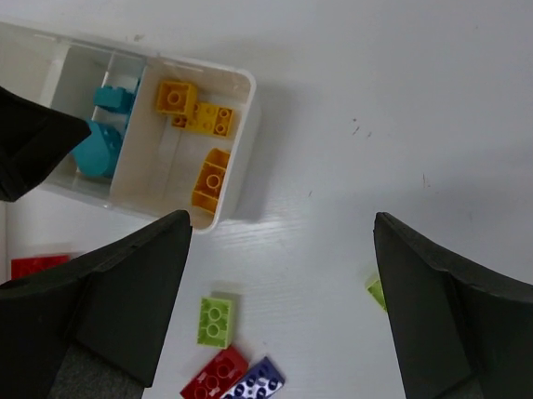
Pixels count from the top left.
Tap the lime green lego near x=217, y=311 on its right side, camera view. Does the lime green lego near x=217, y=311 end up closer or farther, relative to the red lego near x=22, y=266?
closer
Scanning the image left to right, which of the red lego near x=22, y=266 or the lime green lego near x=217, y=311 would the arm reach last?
the lime green lego
